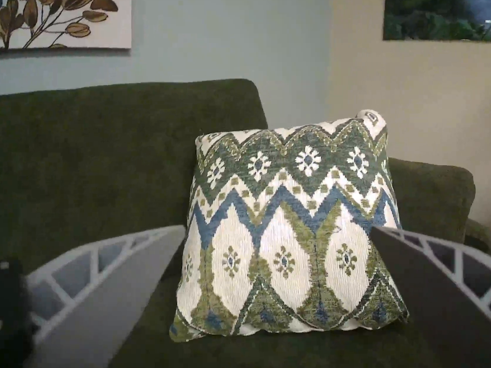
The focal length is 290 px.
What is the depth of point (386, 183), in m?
0.473
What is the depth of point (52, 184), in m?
0.464
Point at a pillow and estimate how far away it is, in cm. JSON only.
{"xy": [288, 226], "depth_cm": 41.2}
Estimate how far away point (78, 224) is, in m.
0.481
